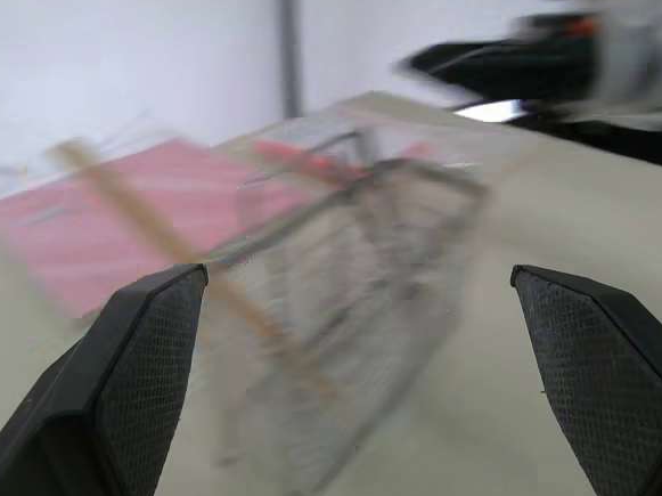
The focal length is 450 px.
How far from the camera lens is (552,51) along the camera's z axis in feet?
0.817

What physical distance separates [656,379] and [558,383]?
1.03 inches

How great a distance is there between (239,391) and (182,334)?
194 millimetres

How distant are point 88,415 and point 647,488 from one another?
76 millimetres

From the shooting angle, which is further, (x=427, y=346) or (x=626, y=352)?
(x=427, y=346)

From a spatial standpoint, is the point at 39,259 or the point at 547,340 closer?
the point at 547,340

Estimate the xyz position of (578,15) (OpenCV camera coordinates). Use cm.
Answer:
(13.9, -13.1, 25.4)

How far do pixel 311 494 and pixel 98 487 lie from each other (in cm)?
24.3

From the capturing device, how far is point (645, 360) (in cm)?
6.4

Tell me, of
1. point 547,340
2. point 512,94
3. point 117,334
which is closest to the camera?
point 117,334

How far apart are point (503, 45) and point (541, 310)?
21.4 cm

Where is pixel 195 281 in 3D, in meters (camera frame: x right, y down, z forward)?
(-0.029, 0.007, 0.096)

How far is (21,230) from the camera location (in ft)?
1.669

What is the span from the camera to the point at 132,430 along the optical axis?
0.211 ft

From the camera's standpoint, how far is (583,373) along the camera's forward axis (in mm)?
77

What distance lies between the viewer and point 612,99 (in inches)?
10.01

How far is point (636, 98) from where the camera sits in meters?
0.253

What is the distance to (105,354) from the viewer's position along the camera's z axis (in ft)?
0.203

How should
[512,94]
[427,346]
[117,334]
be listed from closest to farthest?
1. [117,334]
2. [512,94]
3. [427,346]

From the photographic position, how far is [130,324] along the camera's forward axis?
6.7 cm

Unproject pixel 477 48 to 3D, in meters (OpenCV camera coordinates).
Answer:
(0.083, -0.113, 0.256)

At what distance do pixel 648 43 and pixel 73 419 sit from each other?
12.03 inches

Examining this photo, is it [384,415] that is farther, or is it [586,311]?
[384,415]
